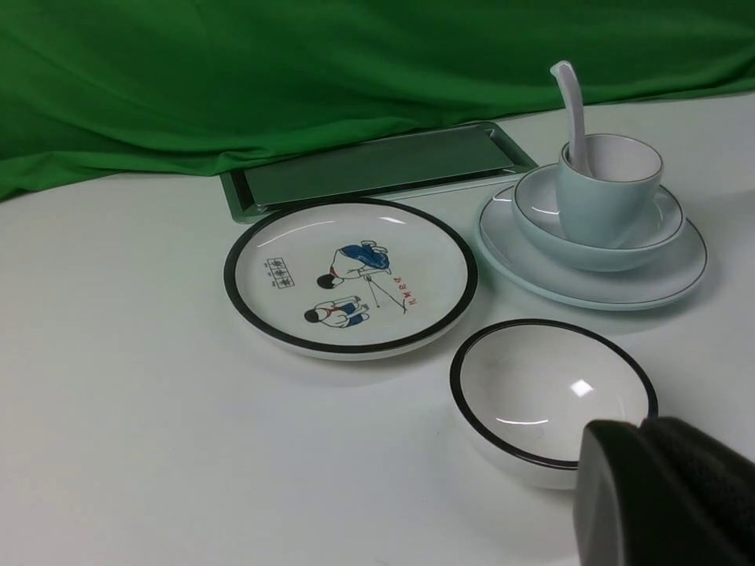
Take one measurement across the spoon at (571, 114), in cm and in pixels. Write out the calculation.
Real size ~ 9.0 cm
Opposite edges: (561, 60), (584, 175)
Size in pixels = sqrt((584 - 561)**2 + (175 - 60)**2) = 117 px
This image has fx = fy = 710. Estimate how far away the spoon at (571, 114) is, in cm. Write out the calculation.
Distance = focal length * real size / size in pixels = 710 * 9.0 / 117 = 54.6 cm
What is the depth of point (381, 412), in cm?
46.8
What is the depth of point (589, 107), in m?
0.832
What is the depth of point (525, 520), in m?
0.404
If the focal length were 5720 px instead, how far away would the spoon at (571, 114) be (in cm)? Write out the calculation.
Distance = focal length * real size / size in pixels = 5720 * 9.0 / 117 = 440.0 cm
